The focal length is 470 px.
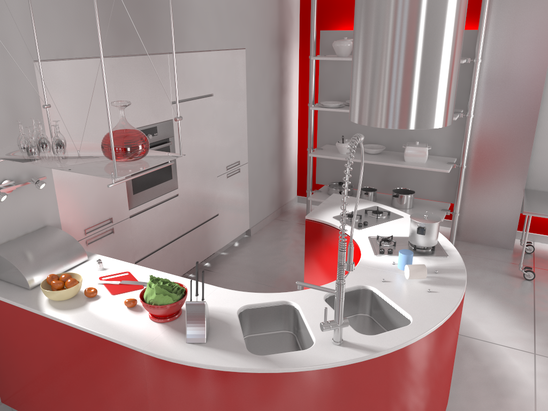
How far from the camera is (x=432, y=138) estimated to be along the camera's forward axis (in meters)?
5.14

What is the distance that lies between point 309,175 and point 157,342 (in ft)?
12.1

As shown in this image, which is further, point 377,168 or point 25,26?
point 377,168

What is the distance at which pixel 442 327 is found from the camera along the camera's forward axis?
7.55 ft

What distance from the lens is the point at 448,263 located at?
112 inches

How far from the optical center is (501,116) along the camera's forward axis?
4701 mm

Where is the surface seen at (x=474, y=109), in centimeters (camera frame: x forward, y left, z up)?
(479, -203, 96)

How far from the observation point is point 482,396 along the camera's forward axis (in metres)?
3.02

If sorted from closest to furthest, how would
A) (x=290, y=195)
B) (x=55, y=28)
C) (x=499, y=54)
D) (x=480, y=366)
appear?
1. (x=55, y=28)
2. (x=480, y=366)
3. (x=499, y=54)
4. (x=290, y=195)

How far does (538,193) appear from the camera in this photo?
4670 mm

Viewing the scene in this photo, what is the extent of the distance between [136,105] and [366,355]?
2.45m

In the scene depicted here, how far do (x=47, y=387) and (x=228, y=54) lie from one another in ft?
10.4

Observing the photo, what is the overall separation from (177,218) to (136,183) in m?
0.63

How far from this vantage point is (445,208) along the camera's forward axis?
5.05 m

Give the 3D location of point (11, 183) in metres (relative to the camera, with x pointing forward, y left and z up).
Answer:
(2.69, 1.49, 0.12)

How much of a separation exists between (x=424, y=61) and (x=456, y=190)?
2547 mm

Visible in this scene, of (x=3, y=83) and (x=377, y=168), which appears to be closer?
(x=3, y=83)

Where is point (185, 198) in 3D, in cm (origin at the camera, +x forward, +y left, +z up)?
(420, 78, 6)

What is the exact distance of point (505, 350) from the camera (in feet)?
11.3

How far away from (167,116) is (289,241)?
6.90 ft

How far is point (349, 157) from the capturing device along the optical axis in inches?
73.4

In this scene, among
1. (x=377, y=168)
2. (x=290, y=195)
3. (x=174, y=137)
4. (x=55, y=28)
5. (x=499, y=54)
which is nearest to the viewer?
(x=55, y=28)
